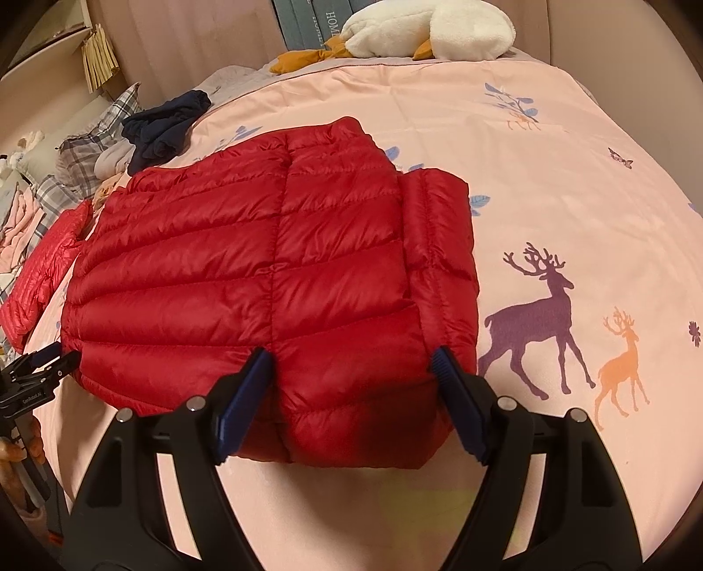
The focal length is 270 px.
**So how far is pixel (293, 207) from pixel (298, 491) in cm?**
16.1 centimeters.

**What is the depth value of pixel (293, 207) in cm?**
14.7 centimeters.

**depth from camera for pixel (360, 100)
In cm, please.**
46.5 centimeters.

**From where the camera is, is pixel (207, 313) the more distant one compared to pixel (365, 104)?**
Nope.

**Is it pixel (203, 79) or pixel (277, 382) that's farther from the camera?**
Pixel (203, 79).

